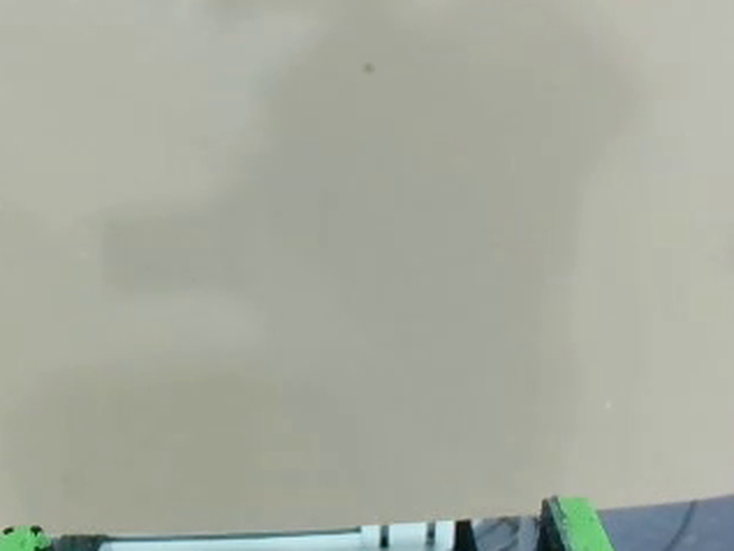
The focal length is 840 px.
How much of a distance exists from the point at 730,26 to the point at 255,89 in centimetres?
16.6

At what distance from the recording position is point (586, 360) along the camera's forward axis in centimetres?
31.2

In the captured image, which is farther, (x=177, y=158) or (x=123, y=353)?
(x=123, y=353)

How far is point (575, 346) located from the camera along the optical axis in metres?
0.31

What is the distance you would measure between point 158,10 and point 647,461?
25.7cm

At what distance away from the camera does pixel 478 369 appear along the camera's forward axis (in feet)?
1.01

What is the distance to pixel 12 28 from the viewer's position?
24.7 cm

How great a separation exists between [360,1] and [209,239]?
94mm

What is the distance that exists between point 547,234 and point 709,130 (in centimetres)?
7.2

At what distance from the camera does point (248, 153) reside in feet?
0.89

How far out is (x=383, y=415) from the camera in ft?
1.03

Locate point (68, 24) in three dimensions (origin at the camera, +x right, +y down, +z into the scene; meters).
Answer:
(-0.093, -0.082, 0.249)

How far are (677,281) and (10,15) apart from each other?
25.3cm

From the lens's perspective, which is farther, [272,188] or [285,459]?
[285,459]

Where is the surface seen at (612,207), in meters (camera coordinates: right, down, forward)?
(0.087, -0.025, 0.290)

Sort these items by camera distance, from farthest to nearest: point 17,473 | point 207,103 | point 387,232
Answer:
point 17,473 > point 387,232 > point 207,103

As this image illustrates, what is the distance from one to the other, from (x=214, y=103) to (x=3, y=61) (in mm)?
71

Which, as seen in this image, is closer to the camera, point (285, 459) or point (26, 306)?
point (26, 306)

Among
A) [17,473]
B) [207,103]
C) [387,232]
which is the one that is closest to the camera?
[207,103]

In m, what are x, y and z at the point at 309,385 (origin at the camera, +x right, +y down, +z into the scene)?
(-0.021, 0.040, 0.305)

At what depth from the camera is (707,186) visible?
291 mm

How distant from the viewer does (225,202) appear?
276mm

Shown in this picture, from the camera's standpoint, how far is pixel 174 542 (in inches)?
19.61
